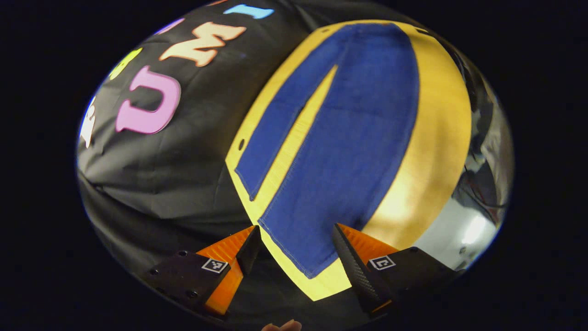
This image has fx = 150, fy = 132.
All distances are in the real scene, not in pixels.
Let me check the distance from the spot at <201, 225> to the spot at <296, 121>. A rough figure will do.
I get 694 millimeters.
Estimate depth: the spot at <253, 68>. A rough figure will do.
About 495 millimeters.
The spot at <253, 68> is how far from the spot at <360, 226>? A rough figure will do.
About 732 millimeters apart.
How far are the spot at <243, 156> and the spot at <251, 120> from each other? A rough figure will do.
It comes to 204 millimeters.
What depth would a depth sensor at the camera report for the spot at <243, 156>? A rough figure will do.
About 513 millimeters.
